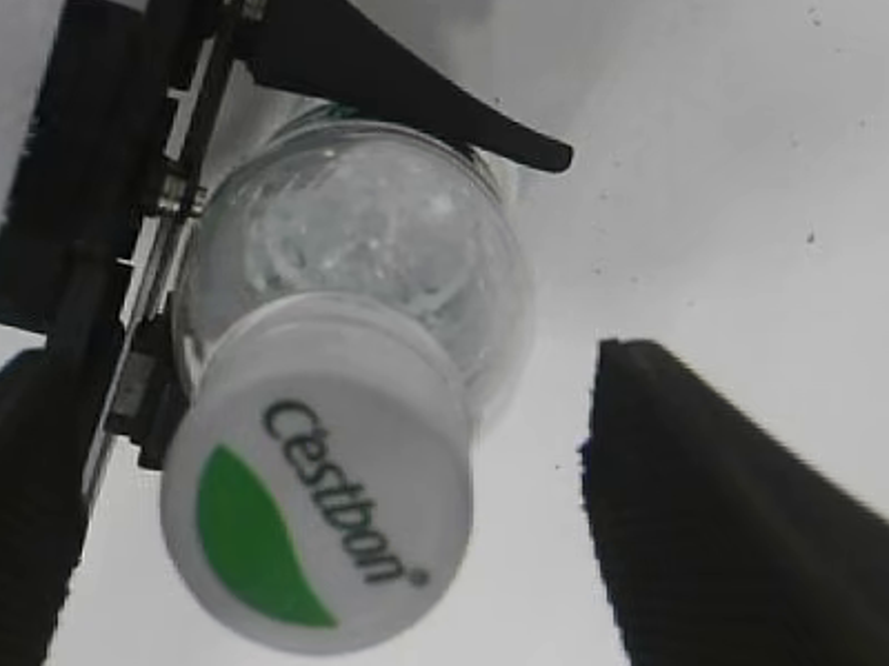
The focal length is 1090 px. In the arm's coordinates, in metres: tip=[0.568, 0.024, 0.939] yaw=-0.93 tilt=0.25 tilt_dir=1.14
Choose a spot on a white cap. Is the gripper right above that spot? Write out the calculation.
White cap: pixel (314, 511)
Spot straight below the gripper: (337, 427)
Error right in the image ≈ -0.001 m
Error up in the image ≈ -0.003 m
Image right, in the arm's axes = (cos(yaw), sin(yaw)) = (cos(-0.93), sin(-0.93)) = (0.598, -0.802)
Image up, in the arm's axes = (-sin(yaw), cos(yaw)) = (0.802, 0.598)
Move = error right * image right + error up * image up = -0.001 * (0.598, -0.802) + (-0.003) * (0.802, 0.598) = (-0.003, -0.001) m
New position = tip + move = (0.568, 0.024) + (-0.003, -0.001) = (0.565, 0.023) m
Length of the move = sqrt((-0.003)^2 + (-0.001)^2) = 0.003 m
Lined up (within 0.02 m)? 0.003 < 0.02, so yes
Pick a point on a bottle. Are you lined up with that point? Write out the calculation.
Bottle: pixel (325, 422)
Spot straight below the gripper: (337, 427)
Error right in the image ≈ 0.000 m
Error up in the image ≈ 0.006 m
Image right, in the arm's axes = (cos(yaw), sin(yaw)) = (cos(-0.93), sin(-0.93)) = (0.598, -0.802)
Image up, in the arm's axes = (-sin(yaw), cos(yaw)) = (0.802, 0.598)
Move = error right * image right + error up * image up = 0.000 * (0.598, -0.802) + 0.006 * (0.802, 0.598) = (0.005, 0.004) m
New position = tip + move = (0.568, 0.024) + (0.005, 0.004) = (0.573, 0.028) m
Length of the move = sqrt(0.005^2 + 0.004^2) = 0.006 m
Lined up (within 0.02 m)? 0.006 < 0.02, so yes
